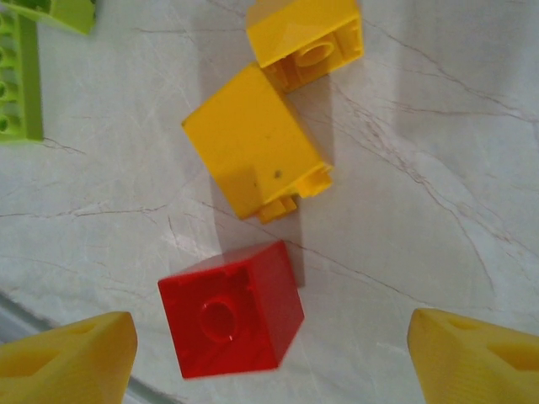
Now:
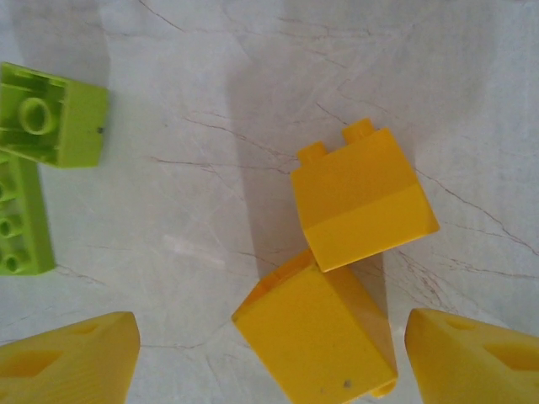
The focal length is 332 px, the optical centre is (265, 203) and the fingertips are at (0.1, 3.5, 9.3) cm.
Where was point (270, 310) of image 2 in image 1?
[214, 110]
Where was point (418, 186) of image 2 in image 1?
out of view
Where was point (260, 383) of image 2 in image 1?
[215, 241]
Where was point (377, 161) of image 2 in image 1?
out of view
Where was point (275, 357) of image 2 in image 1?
[216, 156]
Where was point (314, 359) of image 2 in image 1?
[250, 153]
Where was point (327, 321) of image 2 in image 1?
[262, 113]
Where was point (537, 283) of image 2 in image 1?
[470, 119]
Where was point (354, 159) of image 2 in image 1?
out of view
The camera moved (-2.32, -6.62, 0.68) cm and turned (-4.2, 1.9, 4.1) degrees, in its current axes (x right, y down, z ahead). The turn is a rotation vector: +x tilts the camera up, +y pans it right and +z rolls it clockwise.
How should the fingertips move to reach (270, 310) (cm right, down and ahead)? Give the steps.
In image 1: (214, 110)
Lens distortion: small
With the camera's turn undone = (214, 110) rotated by (4.2, -1.9, -4.1) degrees = (194, 87)
Shift in y = 87 − 310 = -223 px
Pixels from centre = 87 − 203 = -116 px
Depth = (focal length × move down − pixels from centre × move ahead) ÷ shift = (332 × (-6.62) − (-116) × 0.68) ÷ (-223) = (-2197.84 − (-78.88)) ÷ (-223) = -2118.96 ÷ (-223) = 9.5 cm
Right of the camera = (x − centre x) × depth ÷ focal length = (270 − 265) × 9.5 ÷ 332 = 0.1 cm
Down from the camera = (y − centre y) × depth ÷ focal length = (310 − 203) × 9.5 ÷ 332 = 3.1 cm
Offset = (right, down, depth) − fingertips = (0.1, 3.1, 9.5) − (0.1, 3.5, 9.3) = (0.0, -0.4, 0.2) cm
Between the fingers? yes
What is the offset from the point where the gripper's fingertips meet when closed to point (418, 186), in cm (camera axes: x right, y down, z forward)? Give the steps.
In image 1: out of view, so can't triangulate
Depth ≈ 8.0 cm
Right of the camera = (x − centre x) × depth ÷ focal length = (418 − 265) × 8.0 ÷ 332 = 3.7 cm
Down from the camera = (y − centre y) × depth ÷ focal length = (186 − 203) × 8.0 ÷ 332 = -0.4 cm
Offset = (right, down, depth) − fingertips = (3.7, -0.4, 8.0) − (0.1, 3.5, 9.3) = (3.6, -3.9, -1.3) cm
Between the fingers? no
